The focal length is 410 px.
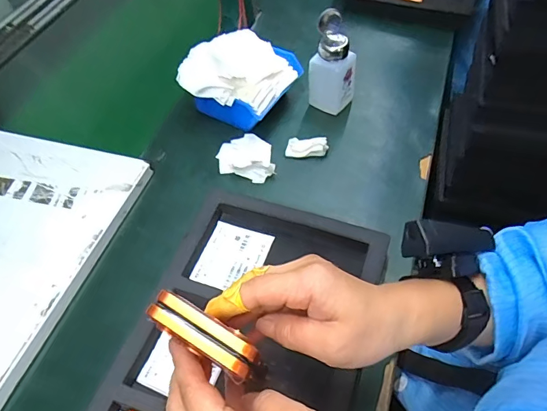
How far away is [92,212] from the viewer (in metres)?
0.514

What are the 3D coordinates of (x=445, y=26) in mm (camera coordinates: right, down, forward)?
(300, -311, 721)

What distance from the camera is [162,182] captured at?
56.0cm

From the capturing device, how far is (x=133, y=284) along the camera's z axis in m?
0.473

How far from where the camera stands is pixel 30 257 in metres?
0.484

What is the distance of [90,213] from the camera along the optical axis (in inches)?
20.21

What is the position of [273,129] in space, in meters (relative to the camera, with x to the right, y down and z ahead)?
(0.000, -0.113, 0.612)

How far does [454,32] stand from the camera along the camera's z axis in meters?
0.718

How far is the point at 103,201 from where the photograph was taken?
20.63 inches

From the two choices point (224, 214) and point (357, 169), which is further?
point (357, 169)

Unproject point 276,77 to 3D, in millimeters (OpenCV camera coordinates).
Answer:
(4, -179, 582)

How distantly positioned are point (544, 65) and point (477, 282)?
0.903 feet

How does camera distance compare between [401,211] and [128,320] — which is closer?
[128,320]

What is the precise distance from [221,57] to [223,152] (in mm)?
130

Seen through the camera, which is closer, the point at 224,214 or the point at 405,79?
the point at 224,214

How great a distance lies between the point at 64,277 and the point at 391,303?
360mm

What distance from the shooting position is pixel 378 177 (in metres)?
0.554

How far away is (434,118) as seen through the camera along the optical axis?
1.965 feet

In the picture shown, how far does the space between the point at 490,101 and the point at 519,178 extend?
0.144m

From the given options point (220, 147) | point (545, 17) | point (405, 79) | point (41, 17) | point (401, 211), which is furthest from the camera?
point (41, 17)

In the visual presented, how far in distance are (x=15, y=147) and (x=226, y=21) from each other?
407 mm

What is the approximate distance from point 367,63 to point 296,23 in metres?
0.164

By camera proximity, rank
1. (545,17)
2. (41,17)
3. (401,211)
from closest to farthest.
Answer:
(545,17) < (401,211) < (41,17)
